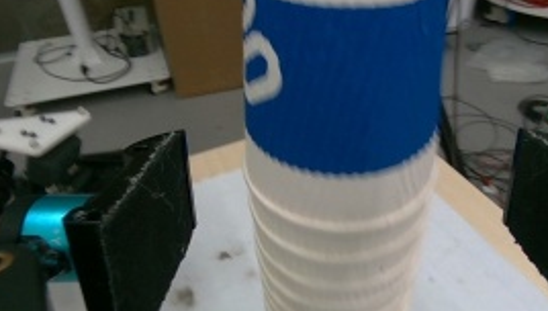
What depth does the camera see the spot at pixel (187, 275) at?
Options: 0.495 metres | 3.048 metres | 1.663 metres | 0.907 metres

0.495 metres

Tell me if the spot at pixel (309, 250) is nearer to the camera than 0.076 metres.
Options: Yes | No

No

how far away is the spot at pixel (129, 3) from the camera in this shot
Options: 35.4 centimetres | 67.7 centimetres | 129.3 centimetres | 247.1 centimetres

247.1 centimetres

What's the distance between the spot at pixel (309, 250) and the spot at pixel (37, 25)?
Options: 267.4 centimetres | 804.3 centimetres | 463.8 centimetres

267.4 centimetres

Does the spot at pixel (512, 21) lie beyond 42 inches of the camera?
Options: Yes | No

Yes

